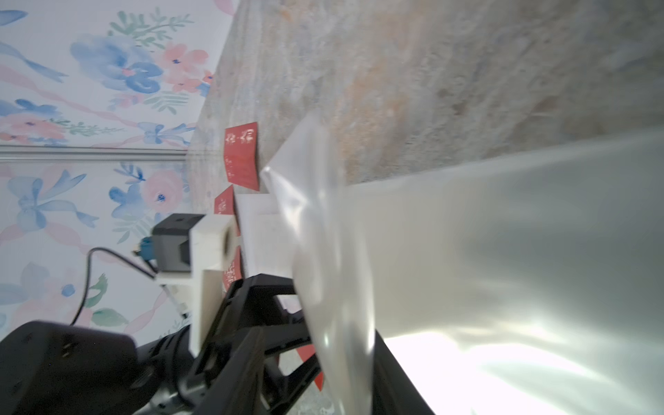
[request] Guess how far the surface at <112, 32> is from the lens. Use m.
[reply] ~0.379 m.
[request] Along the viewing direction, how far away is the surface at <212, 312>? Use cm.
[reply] ~18.1 cm.
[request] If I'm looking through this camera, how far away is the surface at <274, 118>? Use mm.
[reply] ~296 mm.
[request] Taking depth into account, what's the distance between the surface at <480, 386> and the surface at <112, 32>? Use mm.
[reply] ~608 mm.
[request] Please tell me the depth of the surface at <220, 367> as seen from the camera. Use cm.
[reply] ~15.5 cm.
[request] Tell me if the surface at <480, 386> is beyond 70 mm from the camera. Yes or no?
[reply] Yes.
